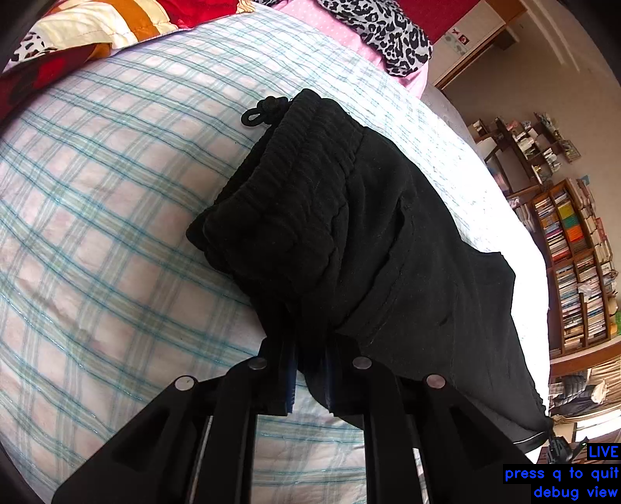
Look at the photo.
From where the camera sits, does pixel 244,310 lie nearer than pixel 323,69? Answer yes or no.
Yes.
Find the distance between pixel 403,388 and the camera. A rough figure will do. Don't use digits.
Seven centimetres.
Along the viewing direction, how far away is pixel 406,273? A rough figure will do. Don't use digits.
Seventeen centimetres.
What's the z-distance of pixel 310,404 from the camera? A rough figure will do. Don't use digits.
Twelve centimetres.
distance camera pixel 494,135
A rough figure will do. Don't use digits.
Two hundred twenty-six centimetres.
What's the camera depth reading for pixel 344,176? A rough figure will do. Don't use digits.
Thirteen centimetres.
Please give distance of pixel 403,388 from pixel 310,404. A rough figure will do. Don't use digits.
Seven centimetres.
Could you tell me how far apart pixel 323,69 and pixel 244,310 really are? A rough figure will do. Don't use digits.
Thirty-five centimetres.
